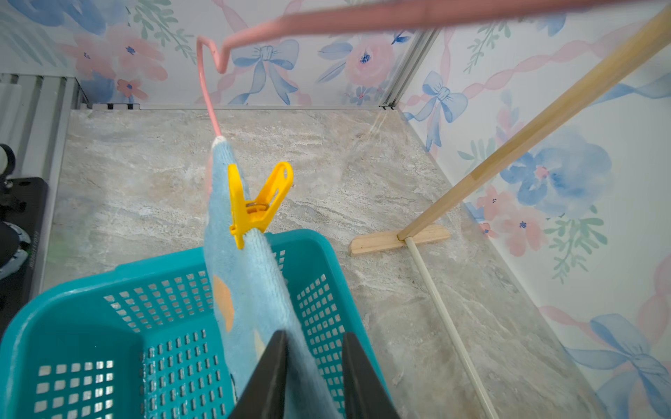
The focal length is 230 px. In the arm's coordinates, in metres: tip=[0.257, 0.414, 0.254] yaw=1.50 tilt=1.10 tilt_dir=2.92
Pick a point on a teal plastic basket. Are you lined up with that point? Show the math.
Teal plastic basket: pixel (90, 308)
Spot straight below the gripper: (262, 372)
Offset right in the picture ≈ -0.161 m
Offset up in the picture ≈ 0.037 m
Picture right, in the arm's axes = (cos(yaw), sin(yaw)) = (cos(1.50), sin(1.50)) = (0.071, 0.997)
Picture up, in the arm's axes = (-sin(yaw), cos(yaw)) = (-0.997, 0.071)
Move = offset right · picture right + offset up · picture up = -0.161 · (0.071, 0.997) + 0.037 · (-0.997, 0.071) = (-0.048, -0.158) m
Goal = tip + move = (0.257, 0.414) + (-0.048, -0.158) = (0.209, 0.256) m
Length of the move = √((-0.048)² + (-0.158)²) = 0.165 m
Lined up (within 0.02 m)? 0.165 ≥ 0.02, so no
